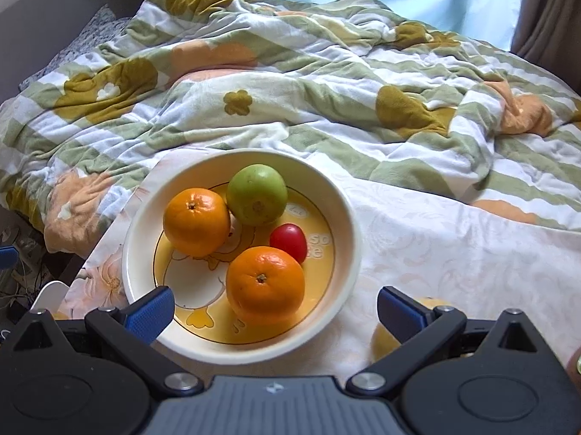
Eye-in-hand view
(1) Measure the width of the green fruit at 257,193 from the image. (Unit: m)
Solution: roughly 0.050 meters
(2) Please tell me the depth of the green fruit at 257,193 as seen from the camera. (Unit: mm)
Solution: Roughly 252 millimeters from the viewpoint.
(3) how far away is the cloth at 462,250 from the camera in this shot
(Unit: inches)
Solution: Estimated at 9.8 inches.
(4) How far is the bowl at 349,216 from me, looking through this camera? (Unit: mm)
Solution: That's 246 millimeters.
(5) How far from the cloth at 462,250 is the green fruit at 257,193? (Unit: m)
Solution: About 0.190 meters.
